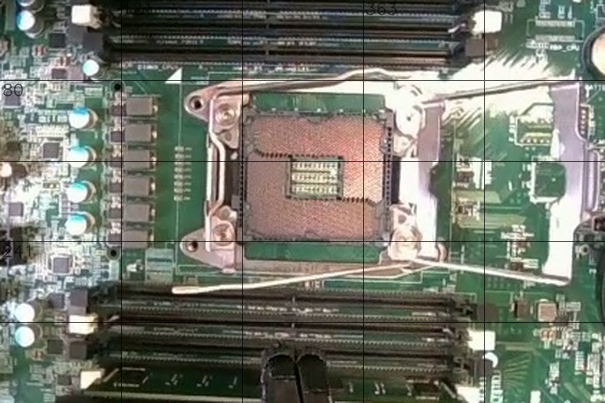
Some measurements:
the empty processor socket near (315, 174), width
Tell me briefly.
The real width of the empty processor socket near (315, 174) is roughly 5.8 cm.
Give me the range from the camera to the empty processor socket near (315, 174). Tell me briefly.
The depth of the empty processor socket near (315, 174) is 22.0 cm.
